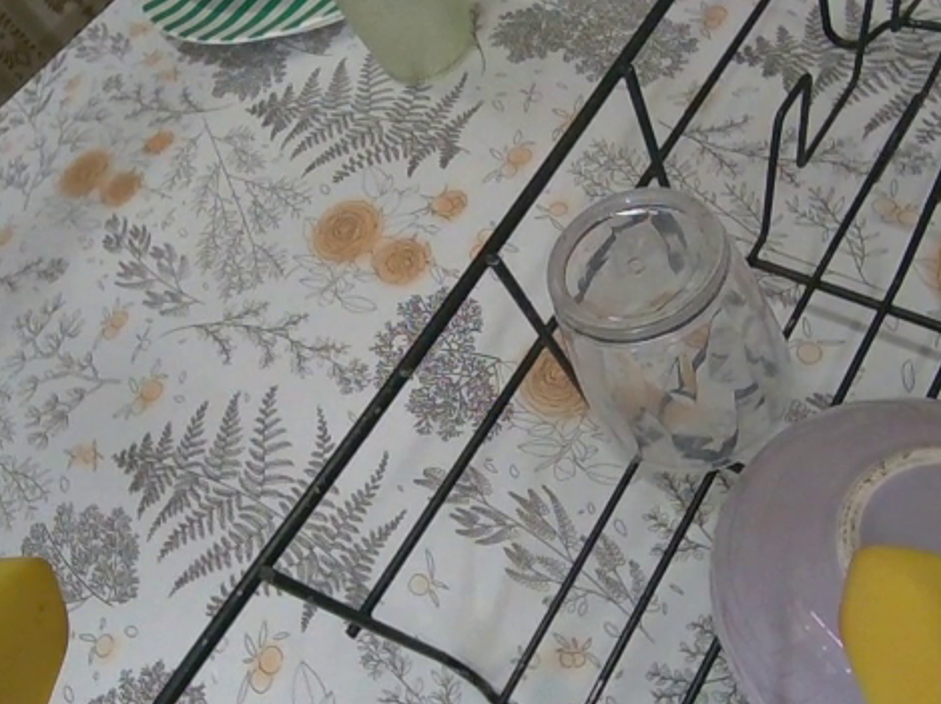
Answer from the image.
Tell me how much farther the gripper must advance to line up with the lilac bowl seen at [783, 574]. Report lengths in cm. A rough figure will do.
8

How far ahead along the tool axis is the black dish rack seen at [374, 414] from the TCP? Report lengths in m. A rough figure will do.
0.12

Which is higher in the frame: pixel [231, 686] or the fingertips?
The fingertips

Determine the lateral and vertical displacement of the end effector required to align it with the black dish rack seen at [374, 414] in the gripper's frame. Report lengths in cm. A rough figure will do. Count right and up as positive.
-2, -5

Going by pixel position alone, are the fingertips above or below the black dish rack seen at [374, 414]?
Below

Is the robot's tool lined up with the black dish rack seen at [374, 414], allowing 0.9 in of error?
No

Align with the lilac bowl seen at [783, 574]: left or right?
right

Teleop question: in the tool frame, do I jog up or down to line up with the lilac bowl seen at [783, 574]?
down

